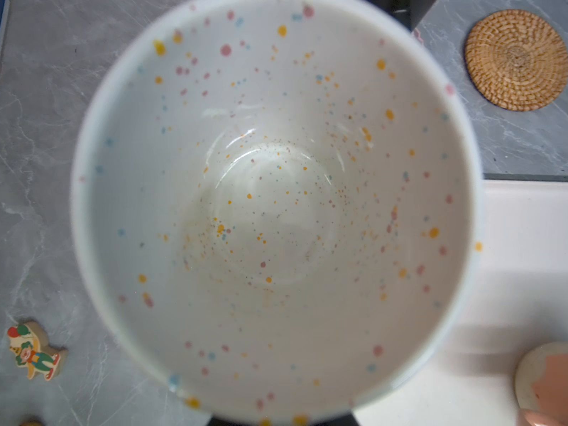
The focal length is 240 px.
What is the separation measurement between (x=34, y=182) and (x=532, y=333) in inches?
19.67

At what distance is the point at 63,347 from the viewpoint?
0.729 feet

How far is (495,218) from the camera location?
0.235 metres

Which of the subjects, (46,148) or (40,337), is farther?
(46,148)

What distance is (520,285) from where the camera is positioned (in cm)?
22.9

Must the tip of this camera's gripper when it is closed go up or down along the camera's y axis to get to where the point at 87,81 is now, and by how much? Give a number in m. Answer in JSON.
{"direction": "up", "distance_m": 0.180}

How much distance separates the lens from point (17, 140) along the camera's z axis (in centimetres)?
24.2

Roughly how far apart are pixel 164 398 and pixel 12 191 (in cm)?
24.3

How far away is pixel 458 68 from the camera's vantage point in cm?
25.3

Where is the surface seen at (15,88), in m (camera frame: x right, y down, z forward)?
(-0.286, -0.124, 0.248)

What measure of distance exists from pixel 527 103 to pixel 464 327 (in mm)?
221

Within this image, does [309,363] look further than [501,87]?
No

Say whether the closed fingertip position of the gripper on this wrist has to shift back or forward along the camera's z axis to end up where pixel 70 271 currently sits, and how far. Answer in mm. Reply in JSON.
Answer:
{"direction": "forward", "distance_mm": 134}

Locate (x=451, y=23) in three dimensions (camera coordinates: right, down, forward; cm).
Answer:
(18.3, -19.4, 25.9)

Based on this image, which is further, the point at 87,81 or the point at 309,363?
the point at 87,81

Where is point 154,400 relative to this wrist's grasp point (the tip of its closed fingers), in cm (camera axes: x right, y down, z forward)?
(-11.5, 11.0, 12.4)

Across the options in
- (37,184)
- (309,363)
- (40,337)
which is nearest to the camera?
(309,363)

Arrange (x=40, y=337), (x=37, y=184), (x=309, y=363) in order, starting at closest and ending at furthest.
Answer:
(x=309, y=363), (x=40, y=337), (x=37, y=184)

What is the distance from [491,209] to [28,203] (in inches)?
18.03

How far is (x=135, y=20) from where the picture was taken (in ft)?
0.842

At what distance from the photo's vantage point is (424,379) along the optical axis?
21.9 cm

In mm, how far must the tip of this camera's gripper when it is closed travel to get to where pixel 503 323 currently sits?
247

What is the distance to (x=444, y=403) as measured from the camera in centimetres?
21.7

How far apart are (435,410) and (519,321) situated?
0.110m

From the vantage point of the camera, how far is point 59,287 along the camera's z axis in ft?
0.747

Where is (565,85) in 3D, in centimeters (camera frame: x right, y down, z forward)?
(29.2, -12.4, 24.8)

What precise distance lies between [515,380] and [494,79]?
0.270 m
